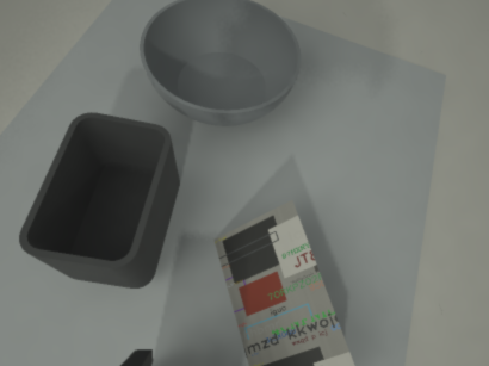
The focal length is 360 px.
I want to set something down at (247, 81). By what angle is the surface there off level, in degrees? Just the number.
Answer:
0
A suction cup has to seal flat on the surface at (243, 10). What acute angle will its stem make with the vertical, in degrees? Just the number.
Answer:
80
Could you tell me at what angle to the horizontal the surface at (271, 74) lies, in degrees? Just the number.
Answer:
48
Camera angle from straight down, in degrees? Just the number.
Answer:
27
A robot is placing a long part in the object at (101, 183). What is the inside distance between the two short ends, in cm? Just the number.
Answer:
8.0
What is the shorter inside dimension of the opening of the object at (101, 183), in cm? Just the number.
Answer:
5.0
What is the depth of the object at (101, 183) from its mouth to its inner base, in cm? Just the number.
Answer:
5.2
